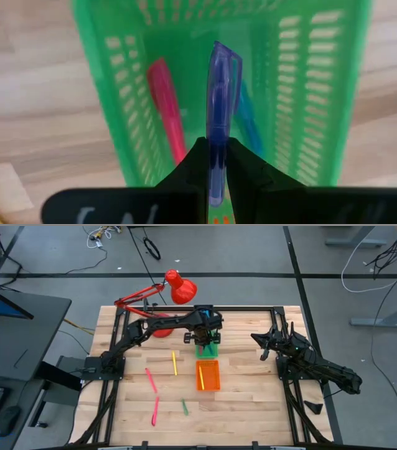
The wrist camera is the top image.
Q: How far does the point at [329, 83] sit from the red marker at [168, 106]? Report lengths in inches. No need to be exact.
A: I get 4 in.
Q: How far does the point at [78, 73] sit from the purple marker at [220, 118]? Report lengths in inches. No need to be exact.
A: I get 4 in.
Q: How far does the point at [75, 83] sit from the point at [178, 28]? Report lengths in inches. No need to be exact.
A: I get 3 in.
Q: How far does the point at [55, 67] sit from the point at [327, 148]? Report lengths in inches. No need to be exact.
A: I get 7 in.
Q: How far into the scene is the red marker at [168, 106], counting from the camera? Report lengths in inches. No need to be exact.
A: Around 5 in.
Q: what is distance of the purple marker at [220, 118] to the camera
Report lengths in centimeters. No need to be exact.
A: Roughly 10 cm.
